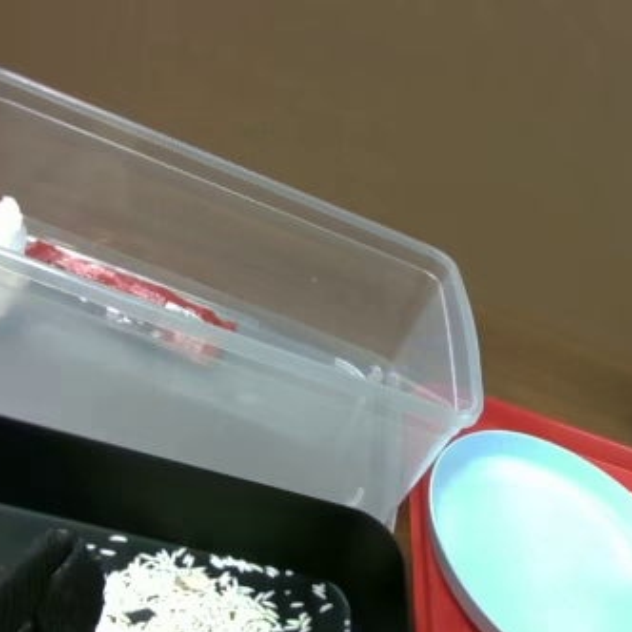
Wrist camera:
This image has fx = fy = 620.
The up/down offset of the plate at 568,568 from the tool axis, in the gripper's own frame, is 21.0 centimeters down.
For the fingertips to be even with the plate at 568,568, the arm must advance 20.1 centimeters.
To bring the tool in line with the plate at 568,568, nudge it right.
